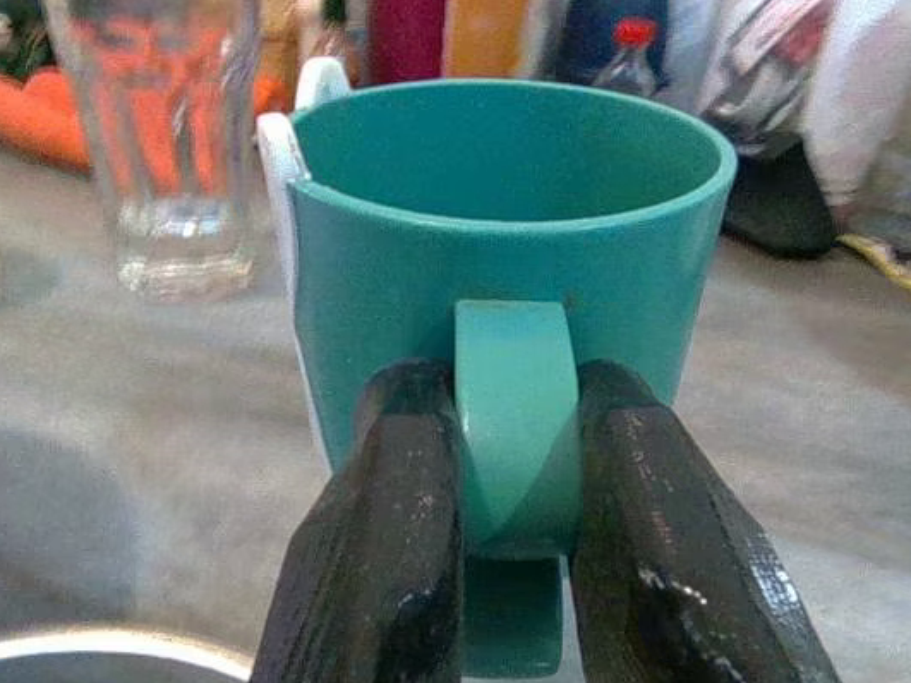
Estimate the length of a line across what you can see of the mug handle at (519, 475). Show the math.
Physical span ≈ 4.9 cm
Opposite edges: (513, 302), (526, 675)
Span in the image = √((526 - 513)² + (675 - 302)²) = 373 px
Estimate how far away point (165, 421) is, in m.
0.237
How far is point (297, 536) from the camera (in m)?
0.066
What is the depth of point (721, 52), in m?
0.465
